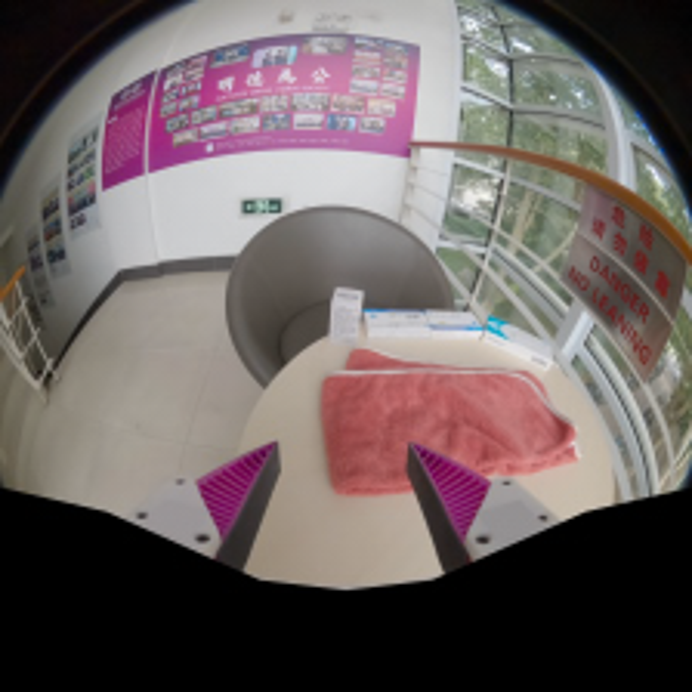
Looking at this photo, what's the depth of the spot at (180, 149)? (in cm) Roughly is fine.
140 cm
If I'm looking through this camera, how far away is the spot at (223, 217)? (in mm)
1915 mm
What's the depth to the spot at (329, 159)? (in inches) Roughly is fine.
66 in
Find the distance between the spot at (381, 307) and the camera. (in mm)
1063 mm
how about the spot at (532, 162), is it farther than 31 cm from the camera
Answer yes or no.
yes
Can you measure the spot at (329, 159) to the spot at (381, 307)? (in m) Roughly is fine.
1.42 m
